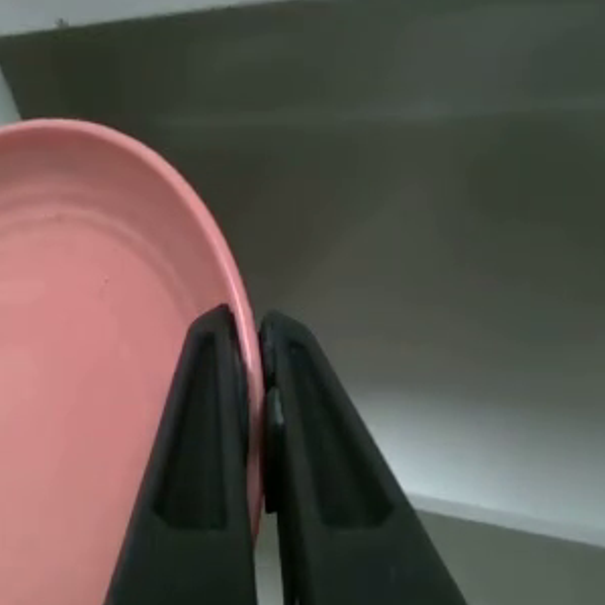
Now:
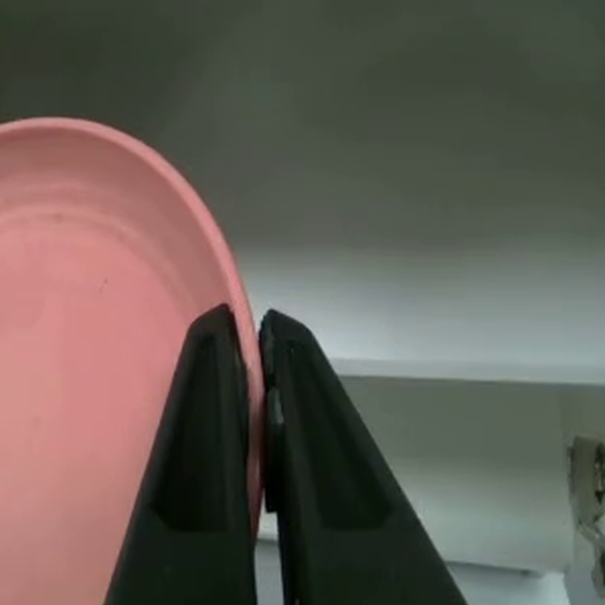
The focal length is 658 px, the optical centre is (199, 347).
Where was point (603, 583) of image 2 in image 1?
out of view
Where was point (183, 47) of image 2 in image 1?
[342, 208]
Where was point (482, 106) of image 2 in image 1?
out of view
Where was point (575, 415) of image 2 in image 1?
out of view
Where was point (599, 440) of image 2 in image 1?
out of view
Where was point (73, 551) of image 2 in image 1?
out of view
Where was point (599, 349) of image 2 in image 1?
out of view
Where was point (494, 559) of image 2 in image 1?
out of view
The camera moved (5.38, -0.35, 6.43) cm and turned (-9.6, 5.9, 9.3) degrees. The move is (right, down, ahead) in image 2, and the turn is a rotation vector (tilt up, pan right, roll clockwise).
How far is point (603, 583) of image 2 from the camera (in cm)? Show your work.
In image 1: out of view, so can't triangulate
Estimated depth ≈ 41.2 cm
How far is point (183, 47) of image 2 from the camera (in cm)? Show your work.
In image 1: (342, 208)
Lens distortion: small
Without the rotation = (342, 208) rotated by (9.6, -5.9, -9.3) degrees = (244, 74)
Disparity in x = 244 - 183 = 61 px
Pixels from centre = 244 - 199 = 45 px
Depth = (focal length * move right - pixels from centre * move ahead) / disparity = (658 * 5.38 - 45 * 6.43) / 61 = (3540.04 - 289.35) / 61 = 3250.69 / 61 = 53.3 cm
